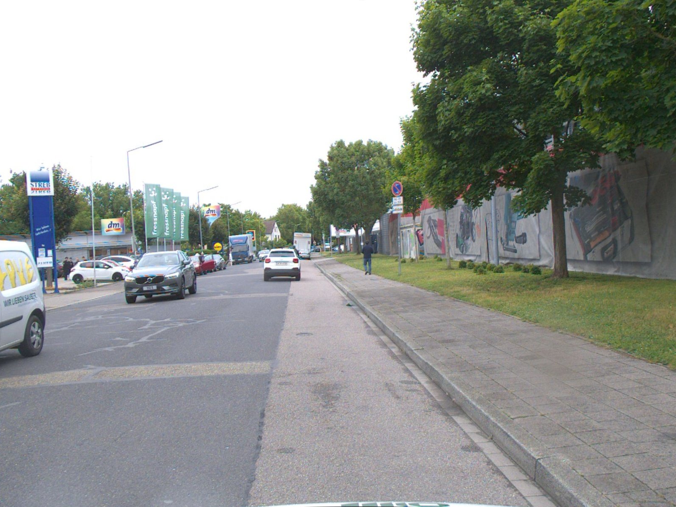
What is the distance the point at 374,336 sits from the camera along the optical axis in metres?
12.0

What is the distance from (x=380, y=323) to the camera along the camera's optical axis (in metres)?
13.7

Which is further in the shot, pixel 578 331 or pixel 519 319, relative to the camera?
pixel 519 319

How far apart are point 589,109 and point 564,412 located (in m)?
5.12

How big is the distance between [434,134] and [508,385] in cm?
1182

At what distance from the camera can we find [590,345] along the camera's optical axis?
27.6ft

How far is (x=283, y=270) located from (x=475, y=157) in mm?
16477

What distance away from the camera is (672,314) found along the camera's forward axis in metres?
9.76

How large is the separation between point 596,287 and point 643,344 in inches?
292

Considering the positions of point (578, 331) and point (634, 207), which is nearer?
point (578, 331)

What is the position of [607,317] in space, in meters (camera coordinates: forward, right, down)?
(10.30, 4.11, 0.94)

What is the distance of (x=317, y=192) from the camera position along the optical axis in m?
61.1

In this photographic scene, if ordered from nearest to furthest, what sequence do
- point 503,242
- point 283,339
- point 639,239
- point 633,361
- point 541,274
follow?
point 633,361 < point 283,339 < point 639,239 < point 541,274 < point 503,242

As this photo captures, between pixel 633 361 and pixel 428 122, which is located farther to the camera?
pixel 428 122

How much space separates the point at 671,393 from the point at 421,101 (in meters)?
12.8

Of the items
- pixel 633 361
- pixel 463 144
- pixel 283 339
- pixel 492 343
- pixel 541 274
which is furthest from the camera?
pixel 541 274

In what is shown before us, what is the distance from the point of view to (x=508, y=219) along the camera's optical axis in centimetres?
2870

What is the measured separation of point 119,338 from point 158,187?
140 feet

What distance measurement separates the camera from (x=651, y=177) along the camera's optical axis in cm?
1710

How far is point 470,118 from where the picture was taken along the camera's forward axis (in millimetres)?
15924

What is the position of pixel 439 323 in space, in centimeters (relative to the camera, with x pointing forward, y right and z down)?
(1194, 178, 116)

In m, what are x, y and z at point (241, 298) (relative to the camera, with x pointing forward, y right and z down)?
(22.14, -3.12, 1.39)

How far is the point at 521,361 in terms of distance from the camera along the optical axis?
7.92 meters
